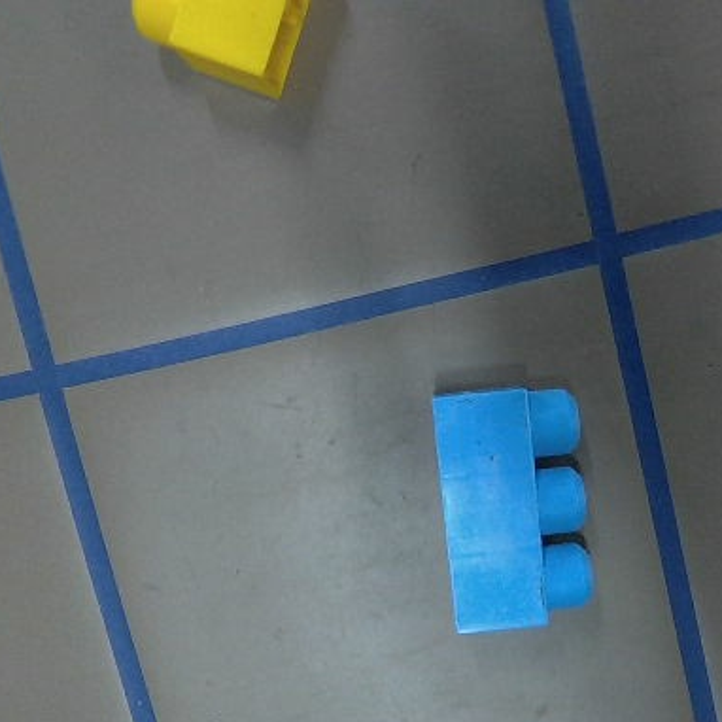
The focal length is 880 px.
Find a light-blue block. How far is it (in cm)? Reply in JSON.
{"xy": [503, 501], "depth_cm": 34.3}
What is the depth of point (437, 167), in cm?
35.8
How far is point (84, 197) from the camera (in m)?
0.36
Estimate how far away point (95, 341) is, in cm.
36.4
